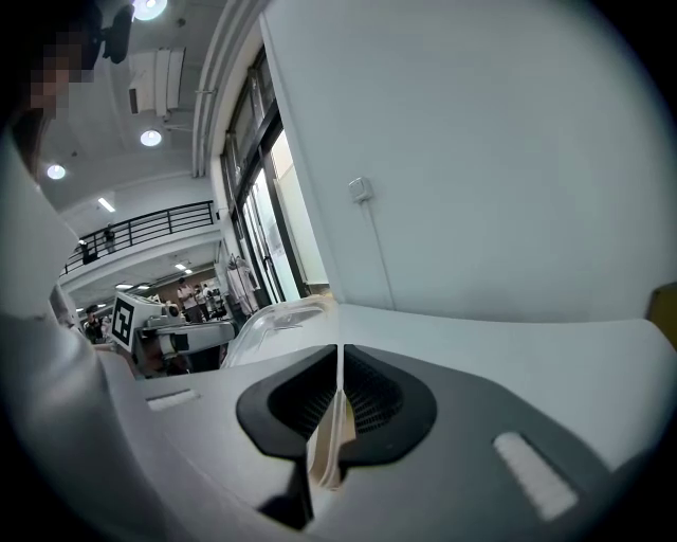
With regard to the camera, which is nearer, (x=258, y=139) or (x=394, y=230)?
(x=394, y=230)

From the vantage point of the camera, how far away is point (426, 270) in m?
0.526

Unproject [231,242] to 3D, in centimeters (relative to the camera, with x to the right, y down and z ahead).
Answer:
(-259.3, -59.7, 336.9)

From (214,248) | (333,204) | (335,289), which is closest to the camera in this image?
(333,204)

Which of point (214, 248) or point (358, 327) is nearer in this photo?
point (358, 327)

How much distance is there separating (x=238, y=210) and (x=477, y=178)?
344.5cm

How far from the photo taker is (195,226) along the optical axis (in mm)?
3404

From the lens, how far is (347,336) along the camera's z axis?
550 millimetres

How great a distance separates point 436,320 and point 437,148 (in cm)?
53.5

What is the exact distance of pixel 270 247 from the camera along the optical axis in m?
2.181

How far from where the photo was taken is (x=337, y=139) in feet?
1.974

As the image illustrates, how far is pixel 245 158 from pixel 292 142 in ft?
5.710

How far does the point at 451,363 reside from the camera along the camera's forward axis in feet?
0.925

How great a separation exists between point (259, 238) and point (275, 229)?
0.561 metres

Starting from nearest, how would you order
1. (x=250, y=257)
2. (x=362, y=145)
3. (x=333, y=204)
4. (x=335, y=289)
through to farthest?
(x=362, y=145)
(x=333, y=204)
(x=335, y=289)
(x=250, y=257)

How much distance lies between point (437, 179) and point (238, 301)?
3193mm

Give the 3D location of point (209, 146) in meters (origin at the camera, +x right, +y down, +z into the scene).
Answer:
(-3.282, -3.076, 2.772)

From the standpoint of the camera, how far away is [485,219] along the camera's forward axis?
0.352m

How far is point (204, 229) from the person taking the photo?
3565 mm

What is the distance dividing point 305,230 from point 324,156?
0.901m

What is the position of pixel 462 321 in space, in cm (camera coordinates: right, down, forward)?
(36.0, 15.6, 38.5)

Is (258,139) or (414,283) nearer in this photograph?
(414,283)

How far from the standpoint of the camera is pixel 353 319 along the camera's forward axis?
0.665m
